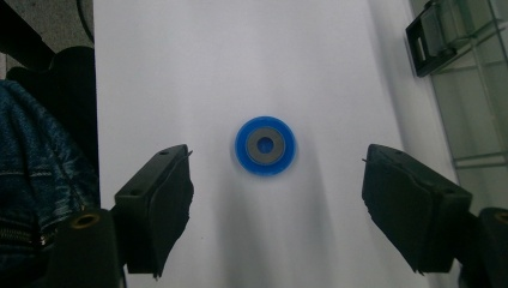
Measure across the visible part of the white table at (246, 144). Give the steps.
Actual size ≈ 17.7 cm
Edge pixels: (100, 144), (446, 144)
Apparent size = 446 - 100 = 346 px
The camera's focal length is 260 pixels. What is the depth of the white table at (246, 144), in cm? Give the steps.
Depth = focal length * actual size / apparent size = 260 * 17.7 / 346 = 13.3 cm
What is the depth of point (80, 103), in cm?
24.6
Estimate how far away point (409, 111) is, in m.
0.133
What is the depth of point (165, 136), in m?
0.134
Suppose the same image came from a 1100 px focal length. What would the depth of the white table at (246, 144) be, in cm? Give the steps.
Depth = focal length * actual size / apparent size = 1100 * 17.7 / 346 = 56.3 cm
